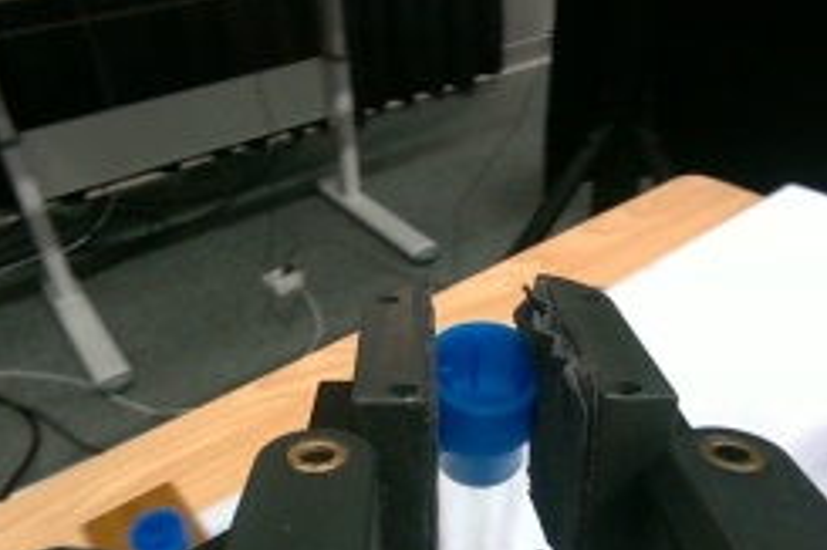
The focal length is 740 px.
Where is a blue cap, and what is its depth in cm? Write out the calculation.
Position in the image: (484, 355)
Edge pixels: (486, 325), (486, 484)
Span in pixels = 484 - 325 = 159 px
Physical span ≈ 2.1 cm
Depth = focal length * physical span / span in pixels = 740 * 2.1 / 159 = 9.8 cm
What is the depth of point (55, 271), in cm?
156.2
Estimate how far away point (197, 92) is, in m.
1.618
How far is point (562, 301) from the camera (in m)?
0.095
